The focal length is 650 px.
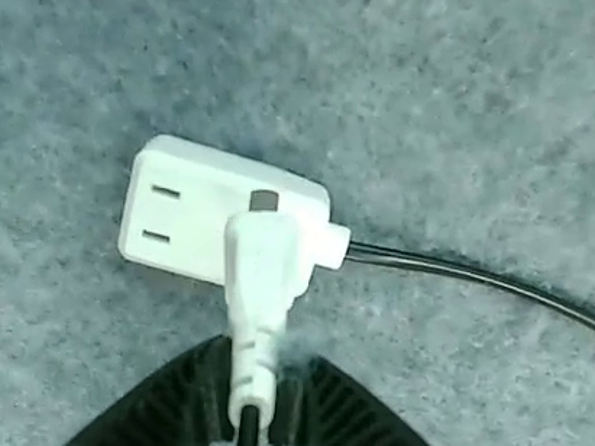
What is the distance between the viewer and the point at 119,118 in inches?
6.73

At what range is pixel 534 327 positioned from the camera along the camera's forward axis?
18.2 centimetres

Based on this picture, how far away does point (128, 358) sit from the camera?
191 millimetres

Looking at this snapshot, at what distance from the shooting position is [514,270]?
17.7 cm

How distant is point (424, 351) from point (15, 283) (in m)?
0.118

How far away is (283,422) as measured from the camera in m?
0.118

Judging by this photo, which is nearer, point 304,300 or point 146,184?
point 146,184

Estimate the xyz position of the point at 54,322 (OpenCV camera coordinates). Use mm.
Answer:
(-70, 29, 189)

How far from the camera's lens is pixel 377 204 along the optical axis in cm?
17.4

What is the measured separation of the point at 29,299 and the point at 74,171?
4.1 centimetres

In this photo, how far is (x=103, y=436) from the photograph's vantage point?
0.096 meters

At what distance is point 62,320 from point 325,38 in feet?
0.355

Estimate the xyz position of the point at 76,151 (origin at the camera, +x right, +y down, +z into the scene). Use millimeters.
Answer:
(-59, -19, 174)

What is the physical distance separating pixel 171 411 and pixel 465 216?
0.327ft

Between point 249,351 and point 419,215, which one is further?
point 419,215

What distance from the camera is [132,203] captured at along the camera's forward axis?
158mm

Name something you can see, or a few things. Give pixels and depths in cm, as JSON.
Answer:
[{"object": "outlet socket", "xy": [171, 217], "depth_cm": 15.9}, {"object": "plug", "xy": [259, 267], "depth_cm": 12.9}]
